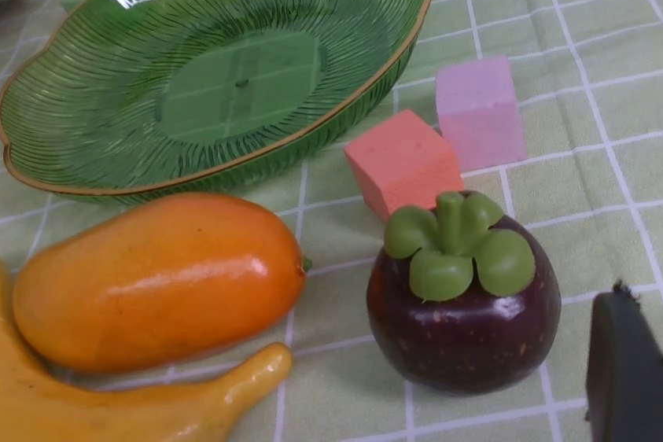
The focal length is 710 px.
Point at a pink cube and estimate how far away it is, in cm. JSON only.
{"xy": [476, 94], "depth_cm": 31.3}
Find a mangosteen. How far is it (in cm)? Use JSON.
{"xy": [462, 289], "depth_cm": 21.2}
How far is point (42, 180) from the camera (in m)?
0.35
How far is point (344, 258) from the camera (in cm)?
31.1
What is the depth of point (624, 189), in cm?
30.0
